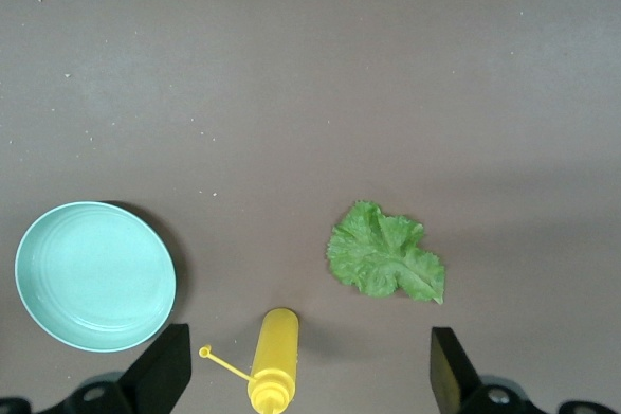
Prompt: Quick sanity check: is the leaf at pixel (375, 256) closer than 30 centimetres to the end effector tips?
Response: no

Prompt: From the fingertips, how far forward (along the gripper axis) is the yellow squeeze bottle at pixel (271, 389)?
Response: 8.5 inches along the approach axis.

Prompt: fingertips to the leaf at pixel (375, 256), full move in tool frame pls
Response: Shift 2.2 inches to the right, 2.7 inches down and 13.8 inches forward.

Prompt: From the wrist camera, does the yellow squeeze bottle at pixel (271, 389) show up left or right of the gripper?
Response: The yellow squeeze bottle at pixel (271, 389)? left.

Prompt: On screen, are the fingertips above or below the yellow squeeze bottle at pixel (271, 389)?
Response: In the photo, the fingertips are above the yellow squeeze bottle at pixel (271, 389).

